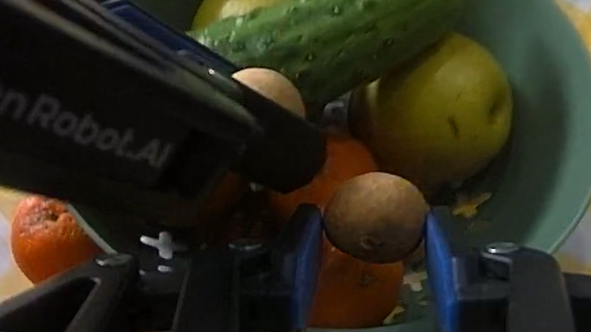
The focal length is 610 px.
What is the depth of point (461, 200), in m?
0.243
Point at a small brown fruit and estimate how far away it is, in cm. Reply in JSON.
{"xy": [373, 216], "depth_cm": 13.5}
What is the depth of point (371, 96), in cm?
22.8
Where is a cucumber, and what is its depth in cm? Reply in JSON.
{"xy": [346, 31], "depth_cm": 19.3}
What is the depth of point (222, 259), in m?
0.092
